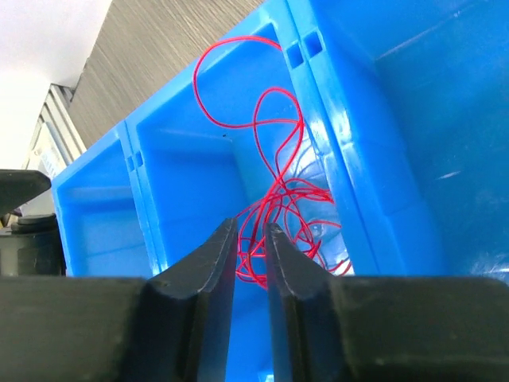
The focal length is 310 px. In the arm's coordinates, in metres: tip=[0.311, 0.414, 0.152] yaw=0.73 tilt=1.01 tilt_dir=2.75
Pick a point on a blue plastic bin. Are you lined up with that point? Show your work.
Blue plastic bin: at (398, 83)
Going straight down, the gripper lands at: (341, 212)
Error right in the image ≈ 0.044 m
Error up in the image ≈ 0.097 m
Image right, in the arm's axes = (cos(yaw), sin(yaw)) = (cos(0.73), sin(0.73)) = (0.745, 0.667)
Image up, in the arm's axes = (-sin(yaw), cos(yaw)) = (-0.667, 0.745)
Move = error right * image right + error up * image up = 0.044 * (0.745, 0.667) + 0.097 * (-0.667, 0.745) = (-0.032, 0.102) m
New position = tip + move = (0.311, 0.414) + (-0.032, 0.102) = (0.279, 0.516) m
Length of the move = sqrt((-0.032)^2 + 0.102^2) = 0.107 m
Lined up (within 0.02 m)? 0.107 >= 0.02, so no
